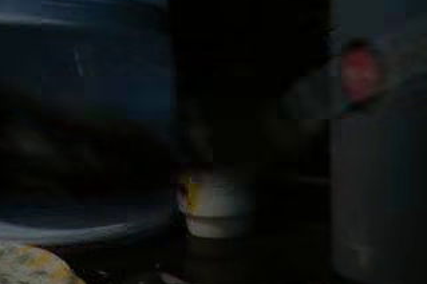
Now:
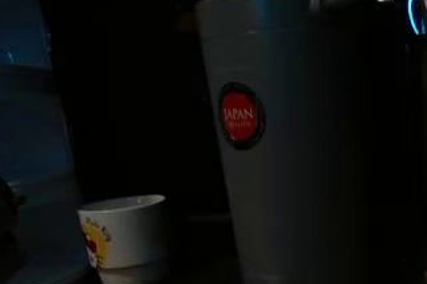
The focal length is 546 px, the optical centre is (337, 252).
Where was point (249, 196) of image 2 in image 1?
[354, 161]
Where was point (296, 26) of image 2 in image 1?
out of view
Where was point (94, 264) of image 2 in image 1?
[183, 210]
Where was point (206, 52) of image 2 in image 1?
[332, 5]
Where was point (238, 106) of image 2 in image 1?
[359, 64]
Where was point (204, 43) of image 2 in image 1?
out of view
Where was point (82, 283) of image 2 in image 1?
[169, 227]
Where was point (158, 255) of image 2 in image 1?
[246, 209]
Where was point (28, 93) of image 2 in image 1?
[143, 30]
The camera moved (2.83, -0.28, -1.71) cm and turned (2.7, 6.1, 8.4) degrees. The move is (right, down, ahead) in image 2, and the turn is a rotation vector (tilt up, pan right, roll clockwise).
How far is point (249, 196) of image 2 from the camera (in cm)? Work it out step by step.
Same point in image 1: (354, 161)
Lens distortion: small
Without the rotation = (354, 161) rotated by (-2.7, -6.1, -8.4) degrees = (284, 190)
Parallax in x = 284 - 249 = 35 px
Pixels from centre = 284 - 337 = -53 px
Depth = (focal length * move right - pixels from centre * move ahead) / parallax = (546 * 2.83 - (-53) * (-1.71)) / 35 = (1545.18 - 90.63) / 35 = 1454.55 / 35 = 41.6 cm
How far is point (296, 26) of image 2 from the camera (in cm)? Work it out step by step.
Same point in image 1: out of view, so can't triangulate
Depth ≈ 37.4 cm
